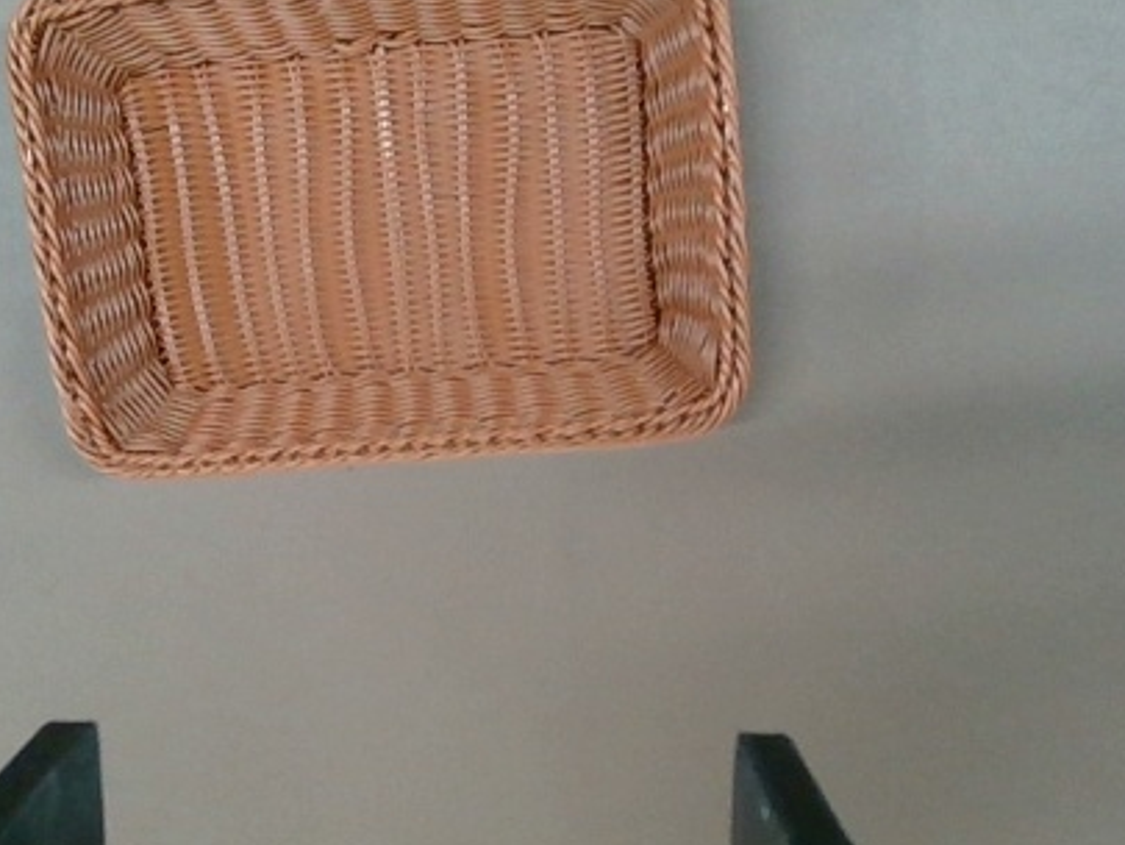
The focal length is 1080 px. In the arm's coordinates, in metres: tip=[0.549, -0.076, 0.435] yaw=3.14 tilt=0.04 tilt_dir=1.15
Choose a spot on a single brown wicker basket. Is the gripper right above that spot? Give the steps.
Single brown wicker basket: at (90, 415)
Going straight down, the gripper lands at: (481, 406)
Error right in the image: about -0.196 m
Error up in the image: about 0.003 m
Image right, in the arm's axes = (cos(yaw), sin(yaw)) = (cos(3.14), sin(3.14)) = (-1.000, 0.002)
Image up, in the arm's axes = (-sin(yaw), cos(yaw)) = (-0.002, -1.000)
Move = error right * image right + error up * image up = -0.196 * (-1.000, 0.002) + 0.003 * (-0.002, -1.000) = (0.196, -0.003) m
New position = tip + move = (0.549, -0.076) + (0.196, -0.003) = (0.745, -0.079) m
Distance to move = sqrt(0.196^2 + (-0.003)^2) = 0.196 m
Lined up (within 0.02 m)? 0.196 >= 0.02, so no
